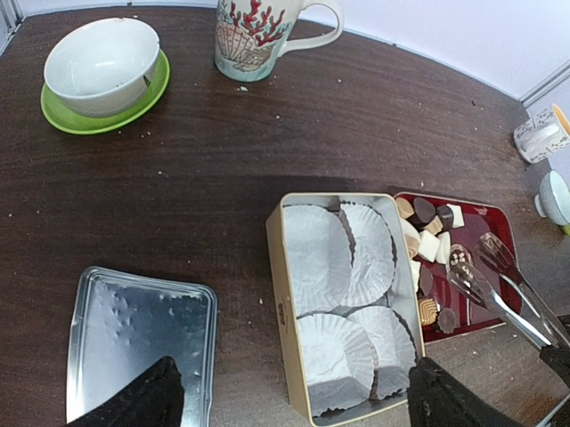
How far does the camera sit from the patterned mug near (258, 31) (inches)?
Depth: 10.0 inches.
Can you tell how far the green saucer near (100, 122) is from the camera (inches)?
9.6 inches, roughly.
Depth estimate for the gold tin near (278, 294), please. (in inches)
The depth is 9.8 inches.
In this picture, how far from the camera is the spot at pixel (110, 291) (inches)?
That's 8.6 inches.
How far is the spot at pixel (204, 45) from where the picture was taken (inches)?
13.0 inches or so.
